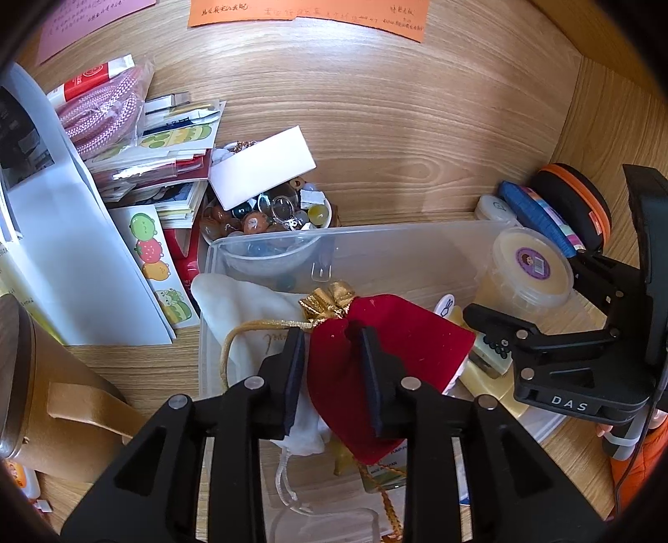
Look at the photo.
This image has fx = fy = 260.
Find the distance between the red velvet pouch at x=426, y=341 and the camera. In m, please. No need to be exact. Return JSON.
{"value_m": 0.11}

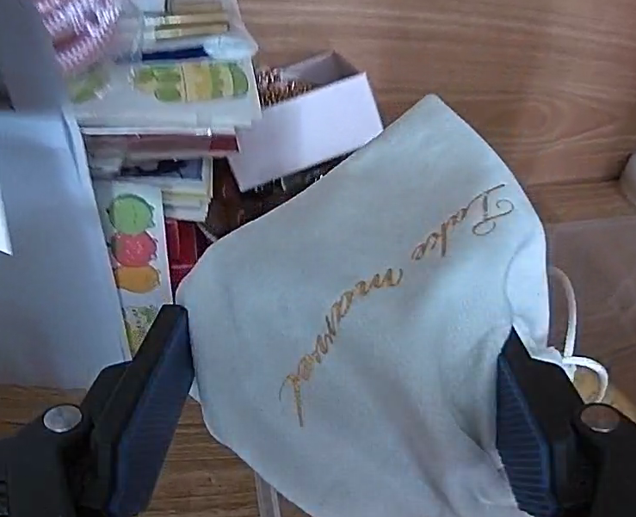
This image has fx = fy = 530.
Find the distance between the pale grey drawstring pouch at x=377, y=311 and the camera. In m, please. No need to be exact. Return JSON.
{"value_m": 0.10}

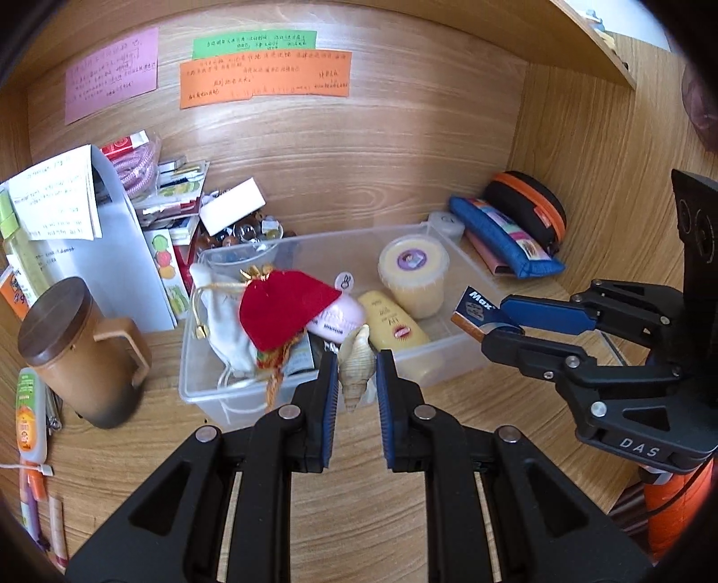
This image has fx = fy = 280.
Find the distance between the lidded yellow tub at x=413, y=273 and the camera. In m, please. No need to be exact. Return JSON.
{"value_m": 0.25}

